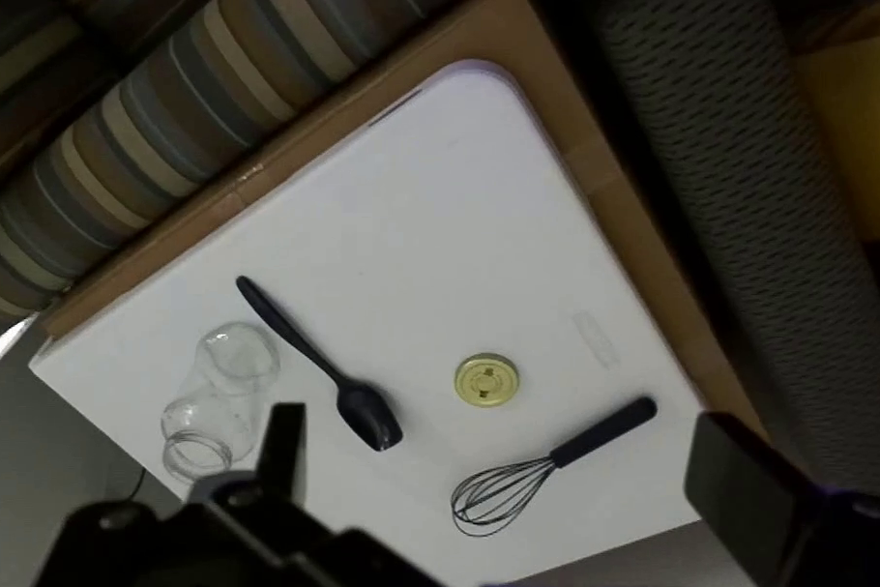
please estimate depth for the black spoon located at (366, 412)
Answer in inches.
30 in
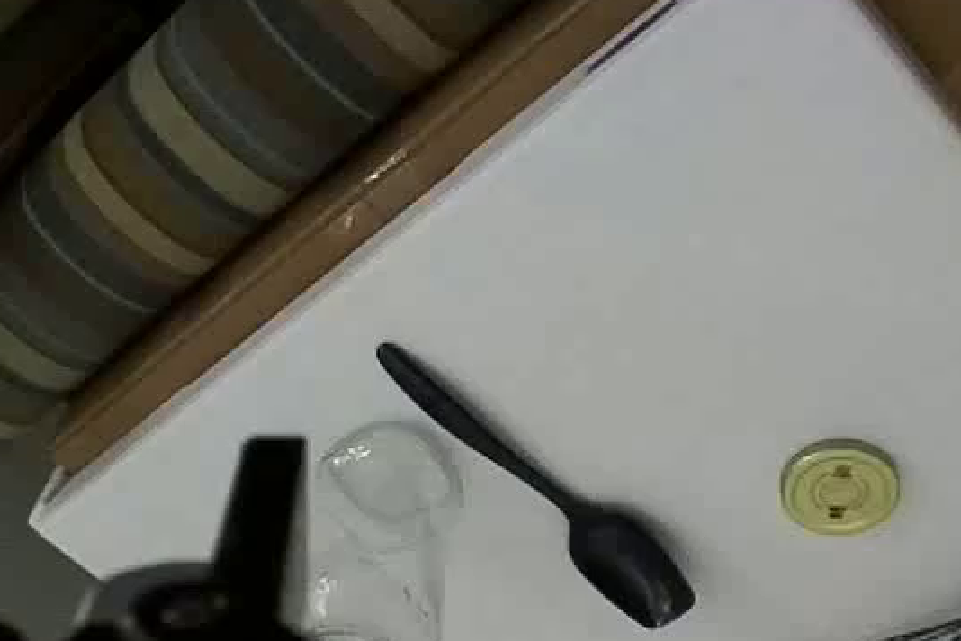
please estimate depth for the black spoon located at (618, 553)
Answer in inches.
32 in
